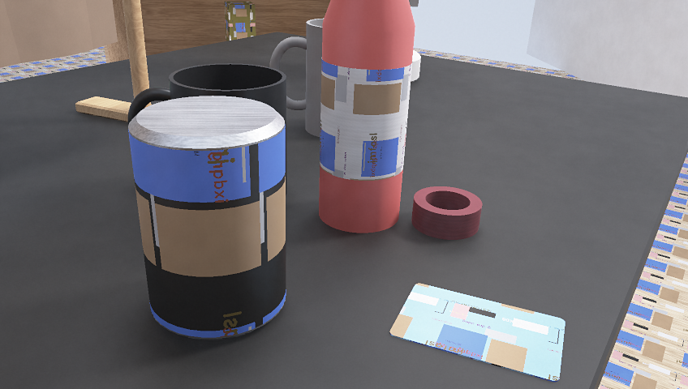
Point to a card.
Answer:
[483,331]

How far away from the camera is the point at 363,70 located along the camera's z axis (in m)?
0.360

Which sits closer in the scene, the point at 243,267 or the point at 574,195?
the point at 243,267

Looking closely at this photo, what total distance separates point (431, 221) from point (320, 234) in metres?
0.077

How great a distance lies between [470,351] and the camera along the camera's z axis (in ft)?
0.973

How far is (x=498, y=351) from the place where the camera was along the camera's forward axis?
0.976 feet

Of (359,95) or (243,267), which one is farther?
(359,95)

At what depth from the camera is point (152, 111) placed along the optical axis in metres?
0.282

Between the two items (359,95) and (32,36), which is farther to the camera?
(32,36)

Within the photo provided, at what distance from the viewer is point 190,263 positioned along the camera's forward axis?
0.901 feet

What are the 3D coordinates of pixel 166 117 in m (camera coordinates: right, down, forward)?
(-0.084, -0.037, 0.275)

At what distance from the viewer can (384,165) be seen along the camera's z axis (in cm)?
39.1

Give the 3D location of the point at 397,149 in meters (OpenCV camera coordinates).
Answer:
(0.036, -0.030, 0.393)

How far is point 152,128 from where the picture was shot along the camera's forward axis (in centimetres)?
26.0

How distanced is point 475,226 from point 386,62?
0.133 metres

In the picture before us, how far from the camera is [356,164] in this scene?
387mm

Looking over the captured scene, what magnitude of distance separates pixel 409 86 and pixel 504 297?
14.8cm

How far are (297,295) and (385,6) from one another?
7.09 inches
